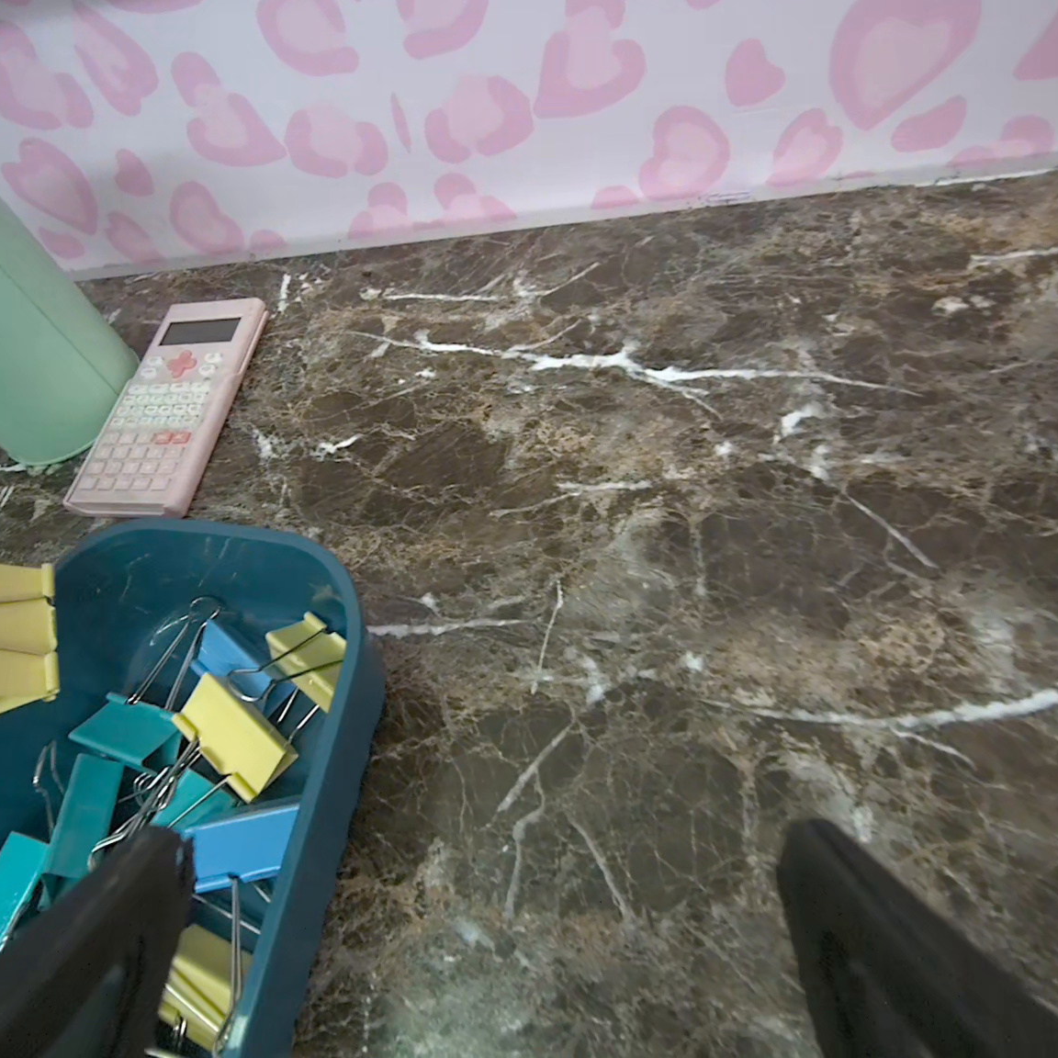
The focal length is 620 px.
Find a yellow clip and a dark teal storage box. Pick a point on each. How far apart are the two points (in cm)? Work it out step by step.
Yellow clip: pixel (246, 749), depth: about 26.5 cm
Dark teal storage box: pixel (136, 573), depth: about 30.2 cm
Gap in the image plane: about 9.5 cm
Depth gap = 30.2 - 26.5 = 3.7 cm
Straight-line distance = sqrt(gap in the image plane^2 + depth gap^2) = sqrt(9.5^2 + 3.7^2) = 10.2 cm
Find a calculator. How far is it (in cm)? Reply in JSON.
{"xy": [148, 458], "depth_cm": 37.8}
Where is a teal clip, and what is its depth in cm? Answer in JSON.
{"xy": [129, 730], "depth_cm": 28.4}
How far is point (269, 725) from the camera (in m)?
0.278
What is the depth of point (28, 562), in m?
0.378
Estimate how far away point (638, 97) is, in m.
0.406
